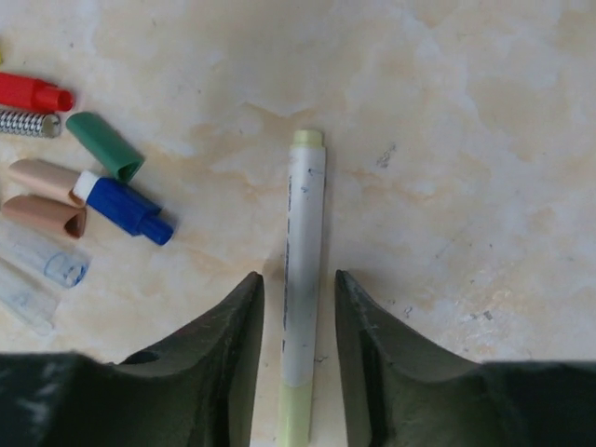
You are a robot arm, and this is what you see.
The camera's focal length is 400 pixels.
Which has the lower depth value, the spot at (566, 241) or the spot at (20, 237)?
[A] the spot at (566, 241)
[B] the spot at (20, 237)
[A] the spot at (566, 241)
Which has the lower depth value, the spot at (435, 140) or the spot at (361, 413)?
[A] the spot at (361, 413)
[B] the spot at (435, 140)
[A] the spot at (361, 413)
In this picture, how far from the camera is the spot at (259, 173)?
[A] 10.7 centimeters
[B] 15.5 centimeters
[B] 15.5 centimeters
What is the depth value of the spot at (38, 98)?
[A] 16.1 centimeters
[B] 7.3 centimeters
[A] 16.1 centimeters
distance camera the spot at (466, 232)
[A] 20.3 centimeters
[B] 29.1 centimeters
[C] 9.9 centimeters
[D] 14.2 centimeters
[D] 14.2 centimeters
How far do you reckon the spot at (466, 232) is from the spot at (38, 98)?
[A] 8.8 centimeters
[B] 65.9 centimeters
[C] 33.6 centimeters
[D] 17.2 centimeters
[D] 17.2 centimeters
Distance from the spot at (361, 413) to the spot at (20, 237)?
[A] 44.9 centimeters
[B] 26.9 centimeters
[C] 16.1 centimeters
[C] 16.1 centimeters
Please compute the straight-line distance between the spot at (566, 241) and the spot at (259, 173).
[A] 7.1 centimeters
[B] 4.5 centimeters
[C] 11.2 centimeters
[C] 11.2 centimeters
